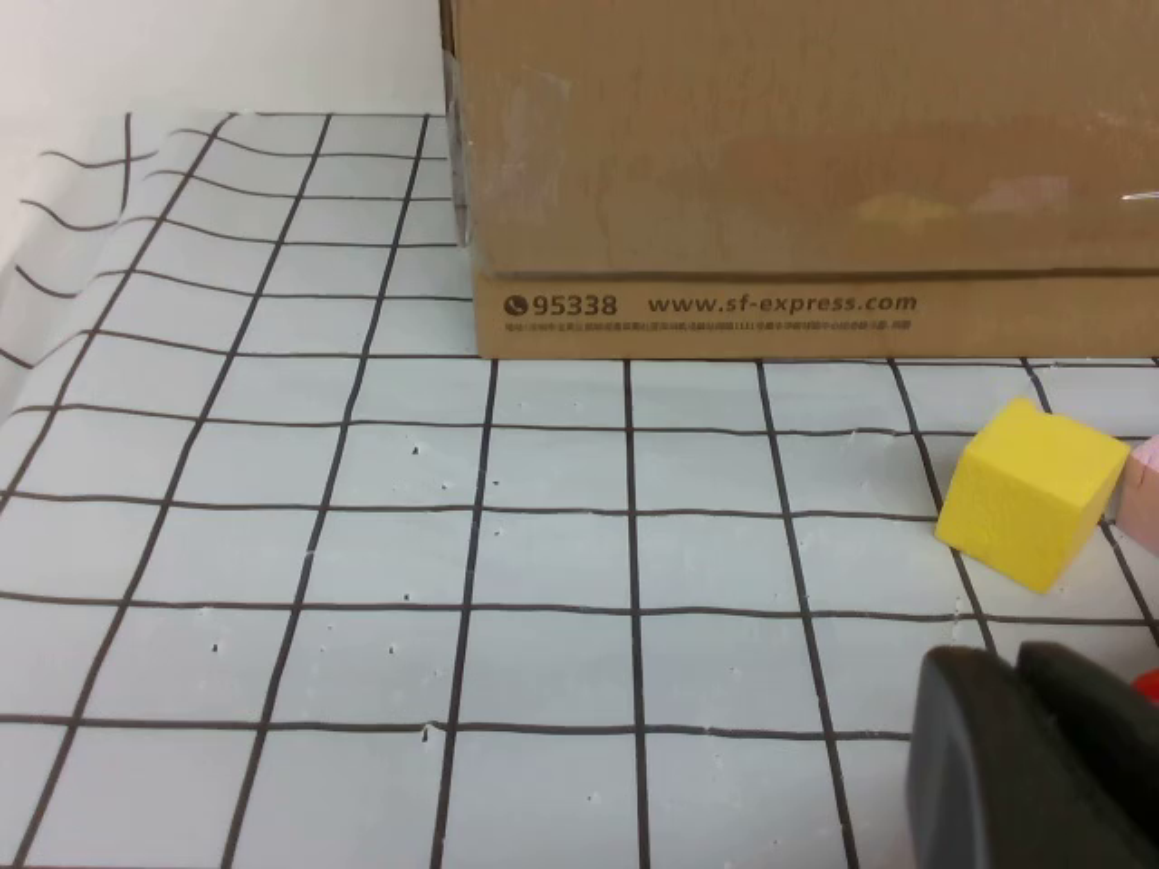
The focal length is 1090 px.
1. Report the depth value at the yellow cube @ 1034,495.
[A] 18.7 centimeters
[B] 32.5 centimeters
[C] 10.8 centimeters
B
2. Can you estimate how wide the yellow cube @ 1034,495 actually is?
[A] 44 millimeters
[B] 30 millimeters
A
